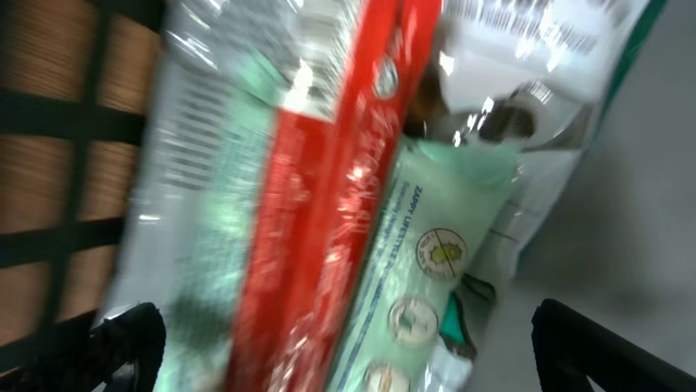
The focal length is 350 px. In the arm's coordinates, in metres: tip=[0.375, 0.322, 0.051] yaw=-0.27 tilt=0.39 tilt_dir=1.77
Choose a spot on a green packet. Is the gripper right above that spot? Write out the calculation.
Green packet: at (450, 188)
Where the gripper would land: (345, 321)
Offset right in the image ≈ 0.026 m
Offset up in the image ≈ 0.036 m
Image right, in the arm's axes = (cos(yaw), sin(yaw)) = (cos(-0.27), sin(-0.27)) = (0.964, -0.267)
Image up, in the arm's axes = (-sin(yaw), cos(yaw)) = (0.267, 0.964)
Move = offset right × image right + offset up × image up = 0.026 × (0.964, -0.267) + 0.036 × (0.267, 0.964) = (0.035, 0.028) m
New position = tip + move = (0.375, 0.322) + (0.035, 0.028) = (0.410, 0.350) m
Length of the move = √(0.035² + 0.028²) = 0.045 m
Lined up (within 0.02 m)? 0.045 ≥ 0.02, so no
